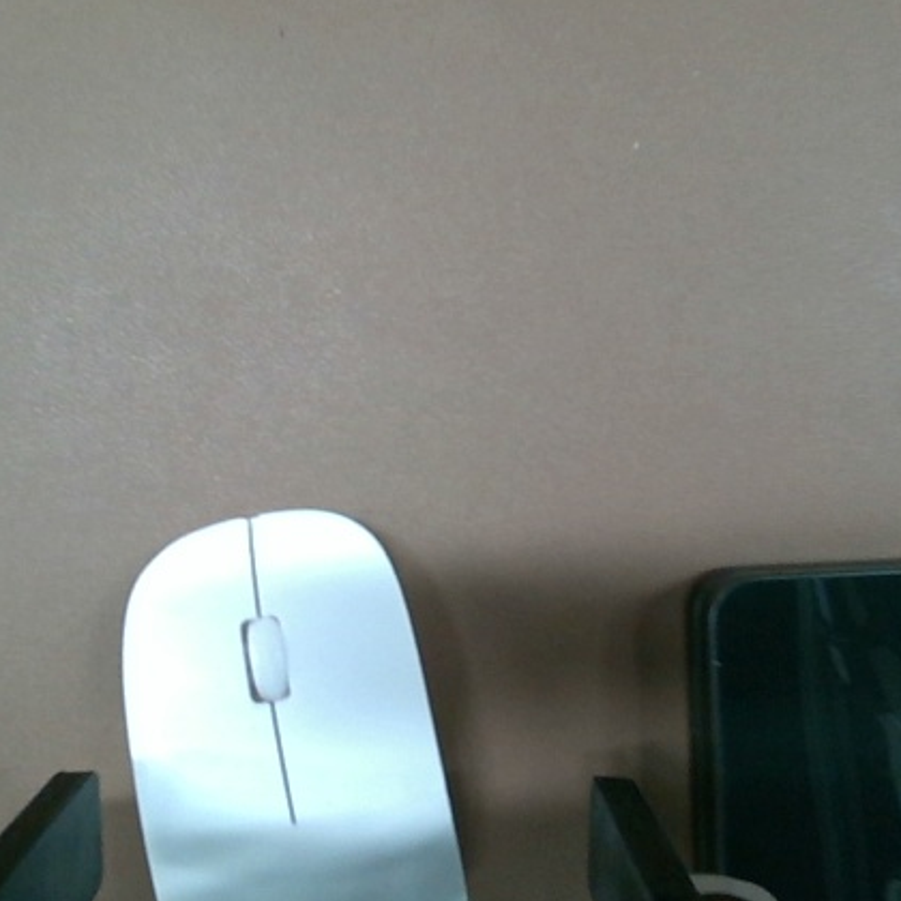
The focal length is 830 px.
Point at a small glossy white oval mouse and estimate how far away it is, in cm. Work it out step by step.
Position in the image: (292, 764)
Opposite edges: (136, 791), (436, 737)
Size in pixels = sqrt((436 - 136)**2 + (791 - 737)**2) = 305 px
Real size ~ 5.9 cm
Distance = focal length * real size / size in pixels = 830 * 5.9 / 305 = 16.1 cm
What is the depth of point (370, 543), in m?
0.16
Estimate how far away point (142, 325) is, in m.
0.17
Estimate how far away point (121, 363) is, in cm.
17.4
